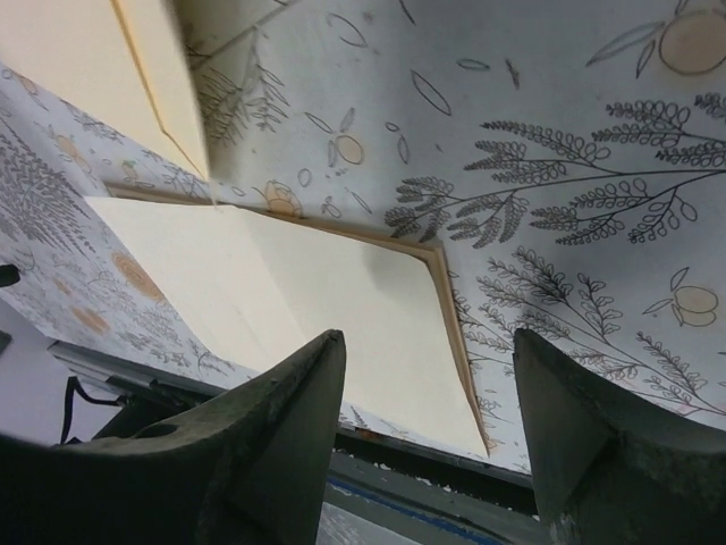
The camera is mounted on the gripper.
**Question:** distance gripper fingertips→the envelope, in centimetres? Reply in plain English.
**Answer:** It measures 14.9 centimetres.

